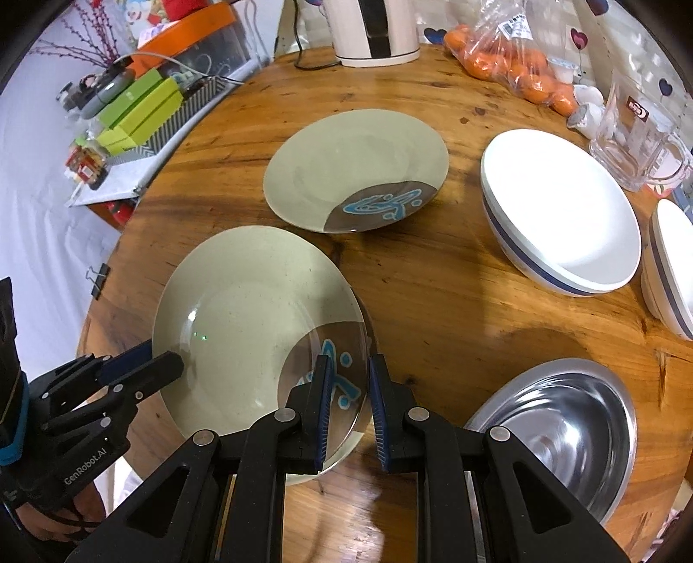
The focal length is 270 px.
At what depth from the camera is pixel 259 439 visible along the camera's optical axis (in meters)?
0.064

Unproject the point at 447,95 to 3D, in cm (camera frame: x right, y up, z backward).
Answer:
(12.0, 23.7, -23.4)

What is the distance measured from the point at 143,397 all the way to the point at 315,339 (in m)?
0.110

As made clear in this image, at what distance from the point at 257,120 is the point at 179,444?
1.222 ft

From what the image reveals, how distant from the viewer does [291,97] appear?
292 mm

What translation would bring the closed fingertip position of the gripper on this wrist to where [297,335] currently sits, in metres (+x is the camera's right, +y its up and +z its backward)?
(-0.027, 0.014, -0.012)

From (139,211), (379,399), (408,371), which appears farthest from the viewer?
(139,211)

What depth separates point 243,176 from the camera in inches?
9.44

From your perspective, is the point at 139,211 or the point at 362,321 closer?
the point at 362,321

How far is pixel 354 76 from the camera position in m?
0.288

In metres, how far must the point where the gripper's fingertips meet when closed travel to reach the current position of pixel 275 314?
0.052

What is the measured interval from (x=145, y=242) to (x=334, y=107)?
0.275 m

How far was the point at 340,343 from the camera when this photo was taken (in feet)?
0.419

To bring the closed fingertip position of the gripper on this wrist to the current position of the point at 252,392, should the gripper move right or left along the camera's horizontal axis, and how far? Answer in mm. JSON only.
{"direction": "left", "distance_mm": 56}

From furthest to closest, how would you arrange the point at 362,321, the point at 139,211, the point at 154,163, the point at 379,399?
the point at 154,163
the point at 139,211
the point at 362,321
the point at 379,399

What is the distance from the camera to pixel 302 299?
143 millimetres

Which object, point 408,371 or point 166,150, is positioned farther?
point 166,150

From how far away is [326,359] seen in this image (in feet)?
0.364

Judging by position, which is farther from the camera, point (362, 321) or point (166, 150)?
point (166, 150)

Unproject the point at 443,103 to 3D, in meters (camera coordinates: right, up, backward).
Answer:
(0.109, 0.213, -0.227)

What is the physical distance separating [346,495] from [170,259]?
0.253 m

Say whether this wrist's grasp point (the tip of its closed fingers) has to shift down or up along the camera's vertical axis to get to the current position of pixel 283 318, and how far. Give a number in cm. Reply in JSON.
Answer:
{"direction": "up", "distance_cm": 2.3}

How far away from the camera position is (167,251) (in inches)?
9.02

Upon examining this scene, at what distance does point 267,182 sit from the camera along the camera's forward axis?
0.656 ft

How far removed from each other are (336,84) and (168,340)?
366mm

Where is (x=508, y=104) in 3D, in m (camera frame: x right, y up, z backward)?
(0.195, 0.228, -0.214)

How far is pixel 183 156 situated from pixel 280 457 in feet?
1.351
